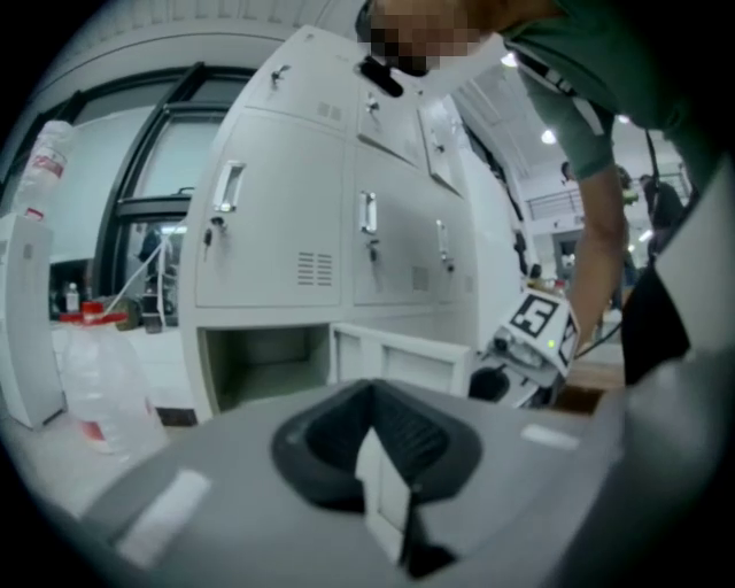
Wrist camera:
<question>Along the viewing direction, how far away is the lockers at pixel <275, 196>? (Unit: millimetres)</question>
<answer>The lockers at pixel <275, 196> sits about 284 millimetres away.</answer>
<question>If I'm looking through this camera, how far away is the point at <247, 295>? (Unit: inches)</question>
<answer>Close to 10.2 inches.</answer>
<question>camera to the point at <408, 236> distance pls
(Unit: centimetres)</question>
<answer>Approximately 45.2 centimetres.</answer>
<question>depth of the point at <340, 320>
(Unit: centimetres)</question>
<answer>Approximately 34.6 centimetres.</answer>
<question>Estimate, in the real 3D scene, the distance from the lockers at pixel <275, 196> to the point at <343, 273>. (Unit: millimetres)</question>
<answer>Approximately 207 millimetres.</answer>
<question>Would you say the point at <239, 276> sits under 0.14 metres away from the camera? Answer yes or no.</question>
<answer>no</answer>
